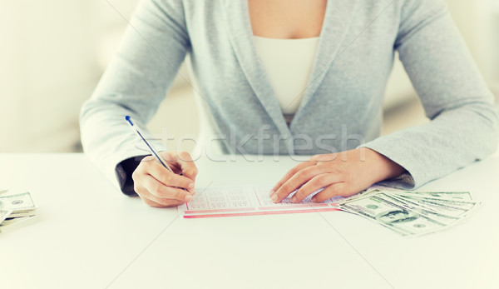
**Question:** The us dollar bill at column 395, row 215 — how long is it? I need it in meters. Tell me briefly.
**Answer:** I'd say 0.143 m.

**Question:** Let me know the length of the blue pen at column 148, row 145. I need it in meters. Tell me briefly.
**Answer:** Probably 0.133 m.

